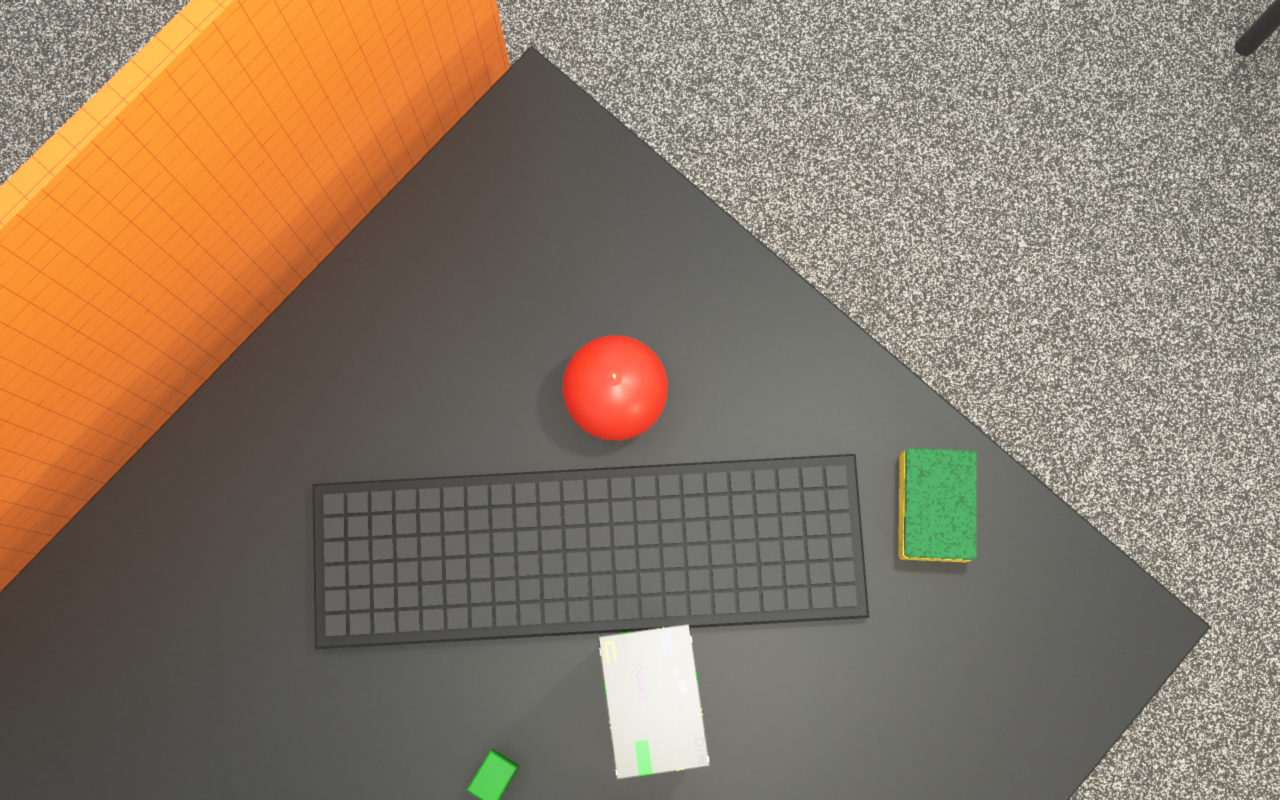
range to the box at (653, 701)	0.975 metres
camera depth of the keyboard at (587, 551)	1.146 metres
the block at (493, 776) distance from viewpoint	1.104 metres
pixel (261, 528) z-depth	1.163 metres
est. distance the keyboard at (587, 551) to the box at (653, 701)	0.196 metres
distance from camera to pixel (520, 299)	1.197 metres
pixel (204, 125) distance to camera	1.000 metres
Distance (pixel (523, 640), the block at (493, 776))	0.107 metres
